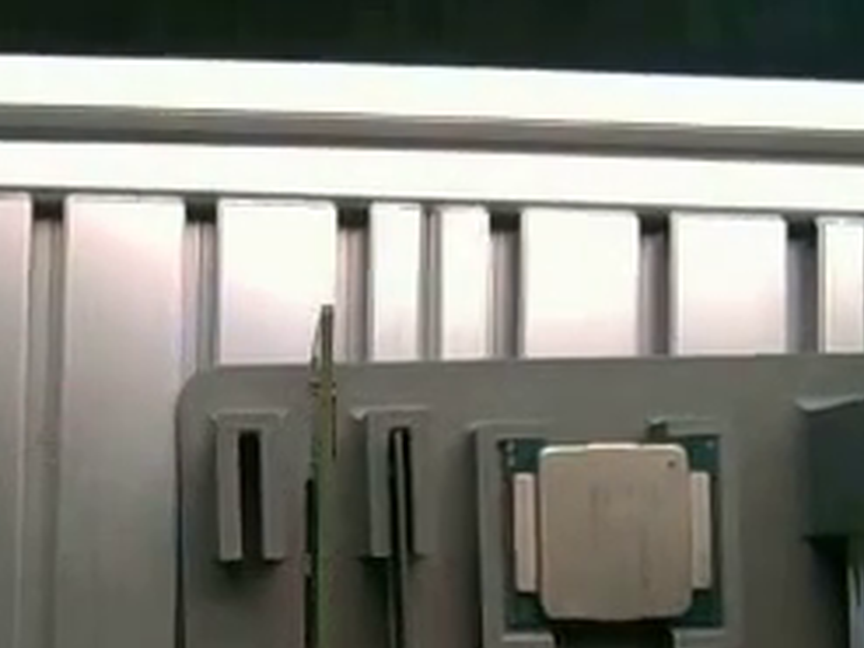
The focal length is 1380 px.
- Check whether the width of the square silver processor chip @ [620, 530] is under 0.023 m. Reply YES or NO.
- NO.
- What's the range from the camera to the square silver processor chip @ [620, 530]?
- Maybe 0.339 m.
